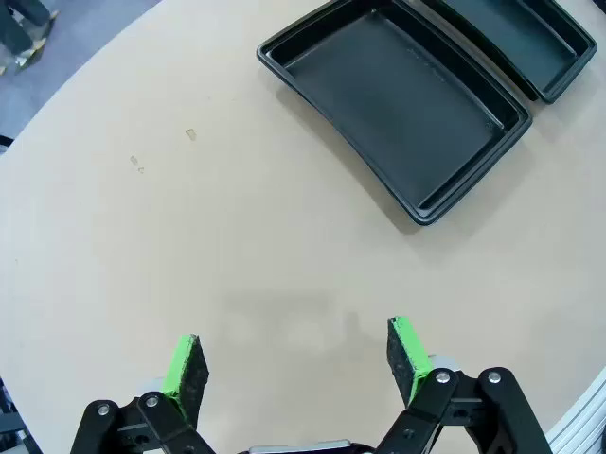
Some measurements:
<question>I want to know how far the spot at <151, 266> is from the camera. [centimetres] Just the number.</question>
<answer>26.0</answer>
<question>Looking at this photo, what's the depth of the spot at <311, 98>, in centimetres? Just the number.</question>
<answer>23.8</answer>
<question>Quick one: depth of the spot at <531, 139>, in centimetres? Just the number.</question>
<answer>24.9</answer>
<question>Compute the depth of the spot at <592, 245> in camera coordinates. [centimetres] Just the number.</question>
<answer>23.1</answer>
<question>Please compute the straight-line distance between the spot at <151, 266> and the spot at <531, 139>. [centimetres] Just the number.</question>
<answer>34.5</answer>
